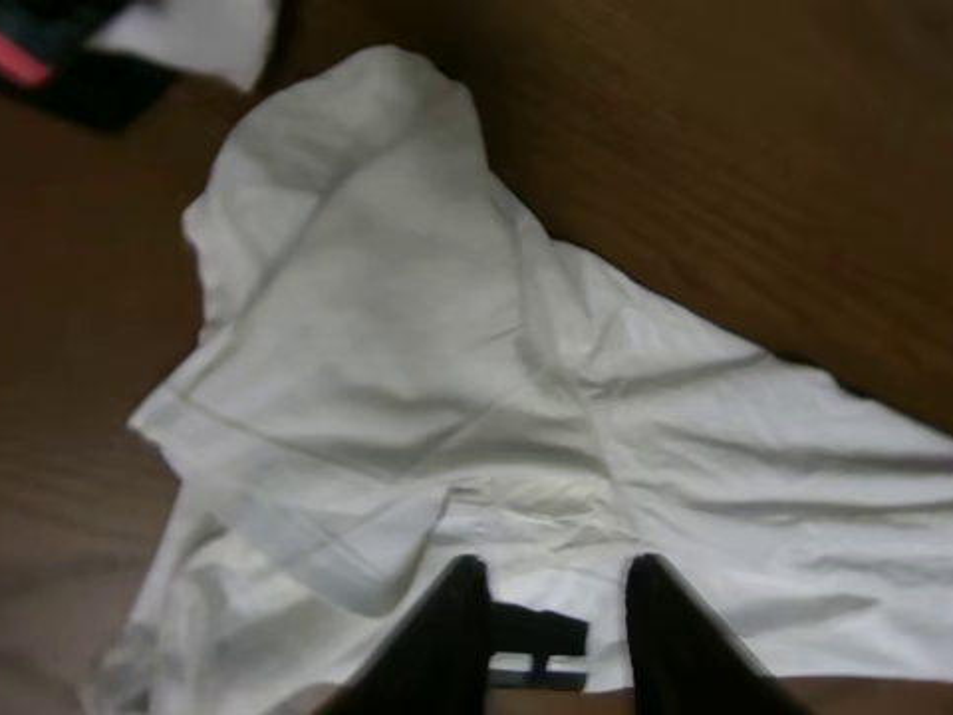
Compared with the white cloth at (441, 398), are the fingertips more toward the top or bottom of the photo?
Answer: Bottom.
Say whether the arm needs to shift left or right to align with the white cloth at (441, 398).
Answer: Left.
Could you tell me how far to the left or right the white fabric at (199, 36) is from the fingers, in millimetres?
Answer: Left by 132 mm.
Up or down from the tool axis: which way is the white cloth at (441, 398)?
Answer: Down.
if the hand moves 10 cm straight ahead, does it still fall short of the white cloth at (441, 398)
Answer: Yes.
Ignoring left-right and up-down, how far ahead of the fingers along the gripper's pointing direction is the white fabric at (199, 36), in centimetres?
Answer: 19.2 cm.
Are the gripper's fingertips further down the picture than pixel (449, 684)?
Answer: No.
